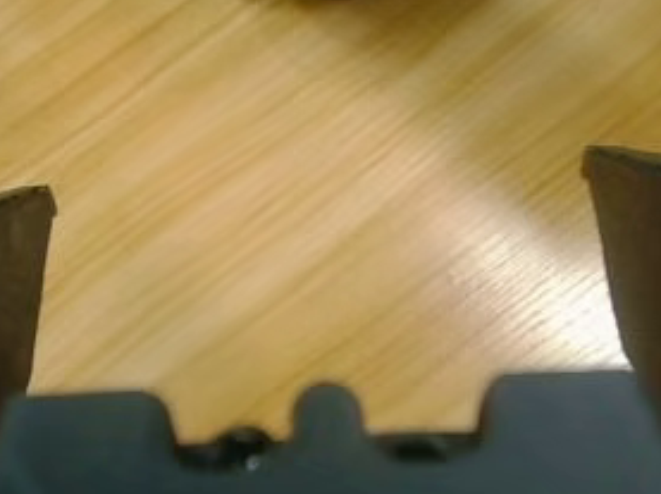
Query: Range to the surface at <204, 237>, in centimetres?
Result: 26.0 cm
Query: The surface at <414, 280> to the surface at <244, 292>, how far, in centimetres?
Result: 6.3 cm
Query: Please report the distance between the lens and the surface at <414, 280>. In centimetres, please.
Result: 26.3 cm
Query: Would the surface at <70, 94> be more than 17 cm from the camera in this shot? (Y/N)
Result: Y
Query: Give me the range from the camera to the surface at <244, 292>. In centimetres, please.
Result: 25.8 cm
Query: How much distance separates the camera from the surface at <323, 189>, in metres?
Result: 0.265 m
